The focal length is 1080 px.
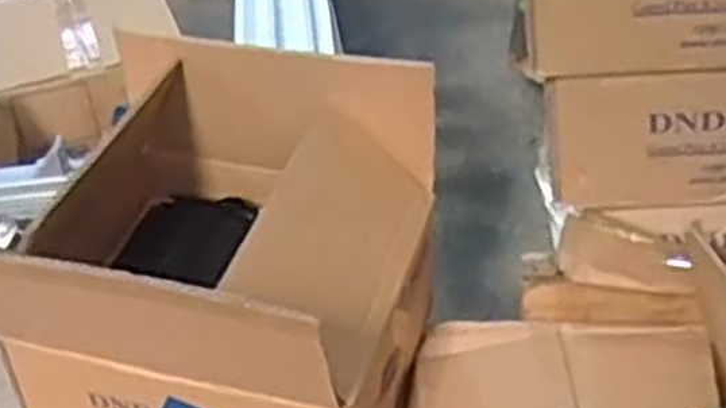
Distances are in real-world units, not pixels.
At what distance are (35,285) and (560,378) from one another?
1.562 feet

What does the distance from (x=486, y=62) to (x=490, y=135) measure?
189 mm

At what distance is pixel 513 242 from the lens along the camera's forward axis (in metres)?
1.343

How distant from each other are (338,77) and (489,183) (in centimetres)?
49.6

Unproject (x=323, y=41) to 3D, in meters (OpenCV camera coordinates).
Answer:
(-0.050, -0.203, 1.368)

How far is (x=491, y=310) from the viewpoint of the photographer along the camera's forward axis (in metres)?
1.266

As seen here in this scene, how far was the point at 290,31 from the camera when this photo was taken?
4.605 feet

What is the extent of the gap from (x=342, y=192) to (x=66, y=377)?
276 millimetres

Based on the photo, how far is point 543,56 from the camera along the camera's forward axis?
0.878 meters

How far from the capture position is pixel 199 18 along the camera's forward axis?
1.910 metres

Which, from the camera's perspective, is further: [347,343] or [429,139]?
[429,139]

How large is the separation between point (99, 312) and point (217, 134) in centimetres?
29.2

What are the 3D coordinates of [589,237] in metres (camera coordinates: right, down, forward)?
(0.212, 0.031, 1.016)

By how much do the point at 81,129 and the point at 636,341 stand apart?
83.9cm

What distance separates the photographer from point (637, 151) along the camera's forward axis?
911 mm

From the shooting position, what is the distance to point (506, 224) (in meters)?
1.367

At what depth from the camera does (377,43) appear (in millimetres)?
1856

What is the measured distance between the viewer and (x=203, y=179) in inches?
42.40

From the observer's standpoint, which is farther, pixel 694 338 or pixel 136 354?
pixel 694 338

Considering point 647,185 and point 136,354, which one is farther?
point 647,185

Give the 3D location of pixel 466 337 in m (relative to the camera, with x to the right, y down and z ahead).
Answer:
(0.100, 0.129, 1.044)
